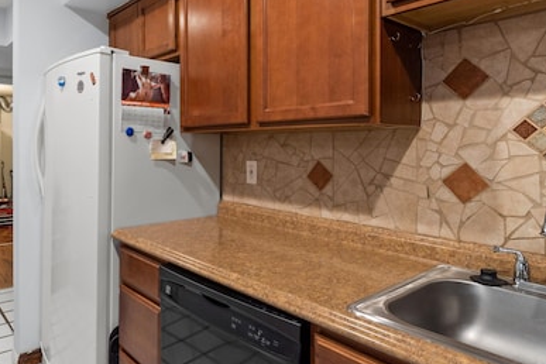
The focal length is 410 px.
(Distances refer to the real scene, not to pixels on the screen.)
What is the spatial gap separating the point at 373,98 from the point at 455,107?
0.33 m

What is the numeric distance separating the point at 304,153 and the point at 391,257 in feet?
1.91

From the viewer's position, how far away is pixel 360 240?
1680mm

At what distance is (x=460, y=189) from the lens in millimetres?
1483

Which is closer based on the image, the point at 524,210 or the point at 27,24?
the point at 524,210

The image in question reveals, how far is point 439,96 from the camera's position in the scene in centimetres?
150

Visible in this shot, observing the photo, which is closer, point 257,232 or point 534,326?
point 534,326

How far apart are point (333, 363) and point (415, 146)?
85 cm

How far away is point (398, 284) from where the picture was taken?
4.11 ft

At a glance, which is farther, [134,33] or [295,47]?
[134,33]

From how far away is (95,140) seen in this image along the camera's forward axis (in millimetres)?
1640

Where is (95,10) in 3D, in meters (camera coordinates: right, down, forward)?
(-1.13, -1.09, 2.38)

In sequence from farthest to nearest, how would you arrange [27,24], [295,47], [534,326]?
[27,24] > [295,47] > [534,326]

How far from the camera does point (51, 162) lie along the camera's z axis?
76.9 inches

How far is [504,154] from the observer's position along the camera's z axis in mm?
1394

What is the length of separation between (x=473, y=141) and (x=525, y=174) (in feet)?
0.55

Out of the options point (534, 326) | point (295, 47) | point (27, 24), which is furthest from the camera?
point (27, 24)

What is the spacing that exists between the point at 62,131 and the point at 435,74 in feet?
5.28

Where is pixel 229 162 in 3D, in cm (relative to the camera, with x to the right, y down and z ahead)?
(-24, -11, 221)

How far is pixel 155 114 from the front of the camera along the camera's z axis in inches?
72.8

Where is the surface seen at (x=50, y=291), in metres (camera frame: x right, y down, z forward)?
(-1.17, 0.57, 2.07)

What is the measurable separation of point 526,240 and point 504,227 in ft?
0.20

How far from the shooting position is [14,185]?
86.7 inches
